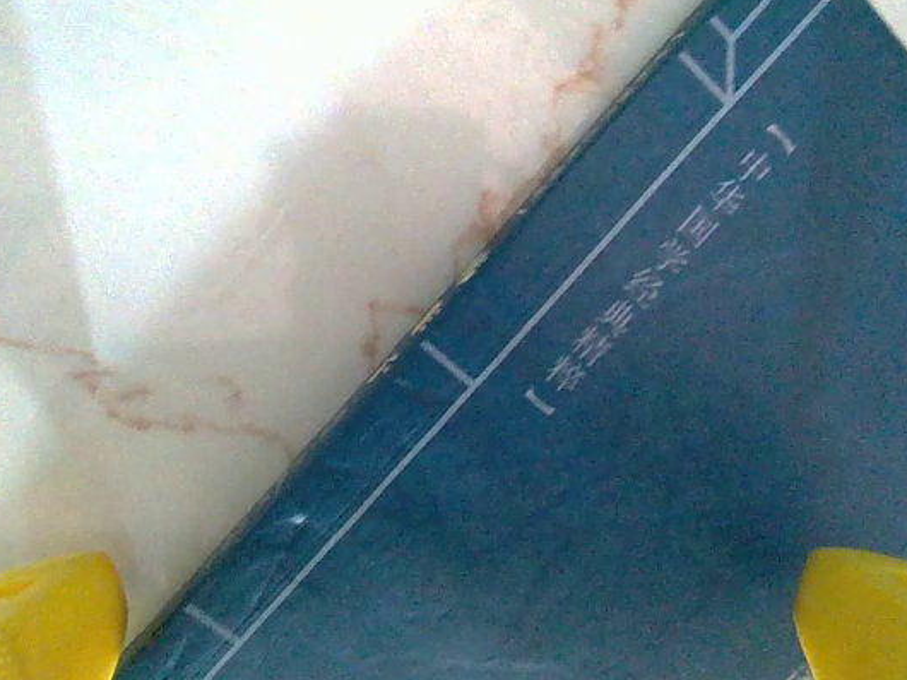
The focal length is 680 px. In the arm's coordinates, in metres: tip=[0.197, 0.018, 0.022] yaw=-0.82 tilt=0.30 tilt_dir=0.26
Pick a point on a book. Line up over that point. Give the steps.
Book: at (711, 370)
Where the gripper would land: (457, 582)
Error right in the picture ≈ 0.035 m
Error up in the picture ≈ 0.029 m
Picture right, in the arm's axes = (cos(yaw), sin(yaw)) = (cos(-0.82), sin(-0.82)) = (0.682, -0.731)
Picture up, in the arm's axes = (-sin(yaw), cos(yaw)) = (0.731, 0.682)
Move = error right * picture right + error up * picture up = 0.035 * (0.682, -0.731) + 0.029 * (0.731, 0.682) = (0.045, -0.006) m
New position = tip + move = (0.197, 0.018) + (0.045, -0.006) = (0.242, 0.012) m
Length of the move = sqrt(0.045^2 + (-0.006)^2) = 0.045 m
Lined up to begin with (within 0.02 m)? 0.045 >= 0.02, so no
